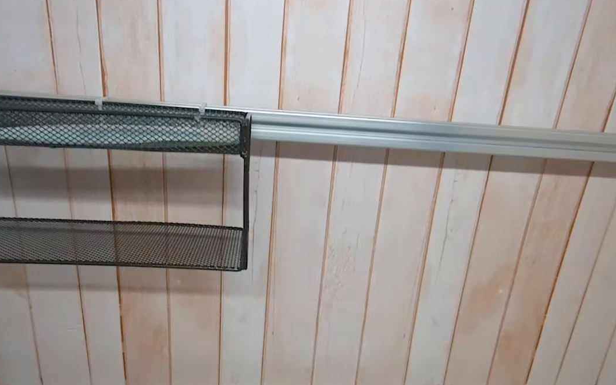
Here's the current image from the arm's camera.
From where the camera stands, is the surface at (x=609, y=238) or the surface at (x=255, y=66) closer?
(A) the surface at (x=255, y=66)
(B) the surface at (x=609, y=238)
A
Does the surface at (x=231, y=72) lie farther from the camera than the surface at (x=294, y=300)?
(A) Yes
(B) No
B
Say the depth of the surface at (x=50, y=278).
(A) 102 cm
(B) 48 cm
B
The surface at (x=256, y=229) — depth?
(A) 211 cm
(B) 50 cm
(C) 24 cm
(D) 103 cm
B
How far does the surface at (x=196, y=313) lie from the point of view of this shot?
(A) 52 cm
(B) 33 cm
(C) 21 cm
A
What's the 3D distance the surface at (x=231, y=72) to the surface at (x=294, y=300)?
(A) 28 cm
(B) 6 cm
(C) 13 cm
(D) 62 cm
A
